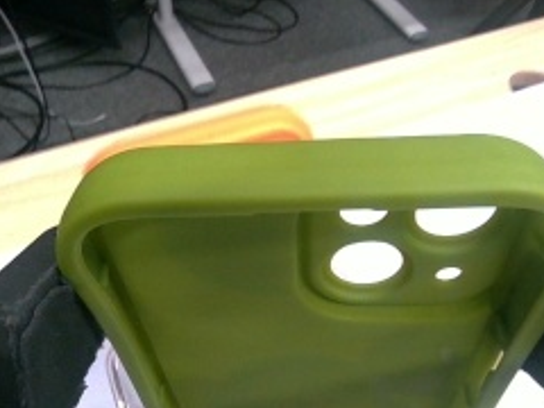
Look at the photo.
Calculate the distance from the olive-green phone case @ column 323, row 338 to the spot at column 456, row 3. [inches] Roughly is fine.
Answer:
~77 in
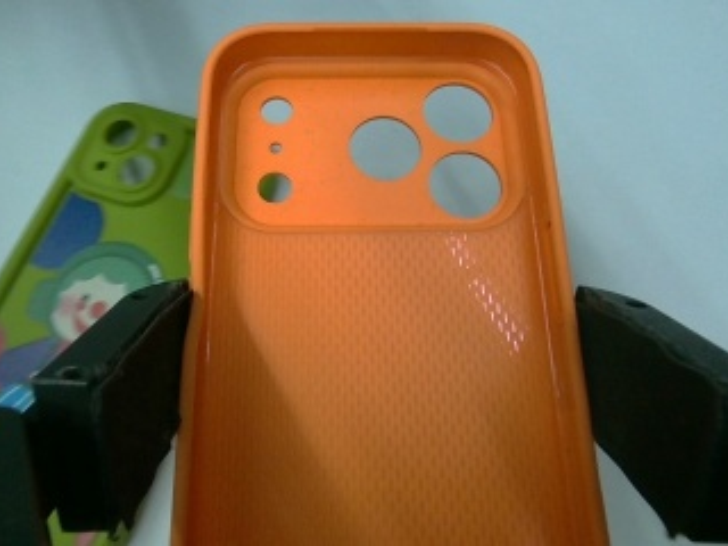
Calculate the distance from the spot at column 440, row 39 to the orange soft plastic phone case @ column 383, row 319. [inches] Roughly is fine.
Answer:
~2 in
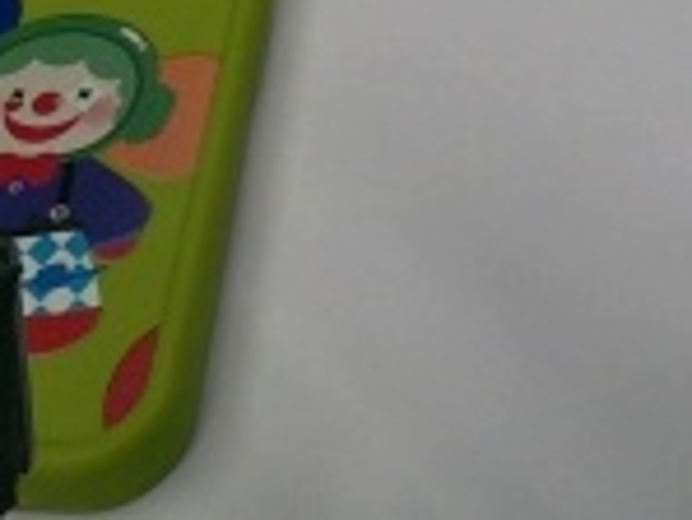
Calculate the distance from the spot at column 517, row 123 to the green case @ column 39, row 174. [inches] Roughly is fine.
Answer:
~3 in
